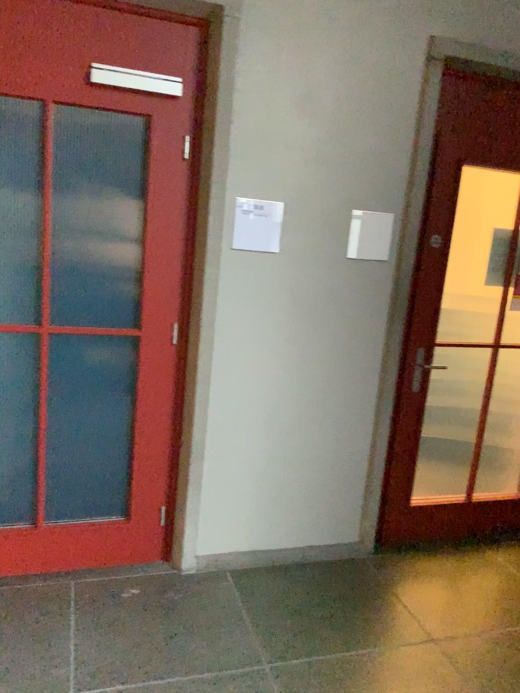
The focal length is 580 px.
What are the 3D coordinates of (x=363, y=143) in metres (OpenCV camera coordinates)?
(0.46, -0.86, 2.53)

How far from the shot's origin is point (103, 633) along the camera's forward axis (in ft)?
7.31

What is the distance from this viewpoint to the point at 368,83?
2.47m

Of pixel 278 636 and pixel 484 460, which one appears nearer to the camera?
pixel 278 636

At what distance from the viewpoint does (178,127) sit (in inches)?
92.4

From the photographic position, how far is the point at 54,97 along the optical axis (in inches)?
85.4

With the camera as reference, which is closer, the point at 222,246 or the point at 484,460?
the point at 222,246

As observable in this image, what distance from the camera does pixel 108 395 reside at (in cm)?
248

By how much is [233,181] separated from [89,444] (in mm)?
1288

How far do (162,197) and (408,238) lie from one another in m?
1.18

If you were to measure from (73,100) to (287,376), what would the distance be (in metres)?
1.44

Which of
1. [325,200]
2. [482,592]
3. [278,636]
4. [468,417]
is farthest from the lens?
[468,417]

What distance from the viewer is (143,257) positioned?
7.87ft

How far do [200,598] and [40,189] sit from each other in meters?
1.83

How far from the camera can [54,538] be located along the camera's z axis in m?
2.53

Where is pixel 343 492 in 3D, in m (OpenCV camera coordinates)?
(0.42, 0.77, 2.88)

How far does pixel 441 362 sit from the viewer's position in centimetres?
296

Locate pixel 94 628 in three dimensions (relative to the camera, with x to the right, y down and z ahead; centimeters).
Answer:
(-64, 113, 225)

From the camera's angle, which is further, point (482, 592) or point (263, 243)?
point (482, 592)

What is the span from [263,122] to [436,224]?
39.3 inches

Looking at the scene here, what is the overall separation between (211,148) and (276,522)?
1754 millimetres

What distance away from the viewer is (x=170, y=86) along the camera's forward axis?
2.29 metres

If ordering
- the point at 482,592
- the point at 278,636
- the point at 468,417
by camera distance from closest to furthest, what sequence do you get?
1. the point at 278,636
2. the point at 482,592
3. the point at 468,417
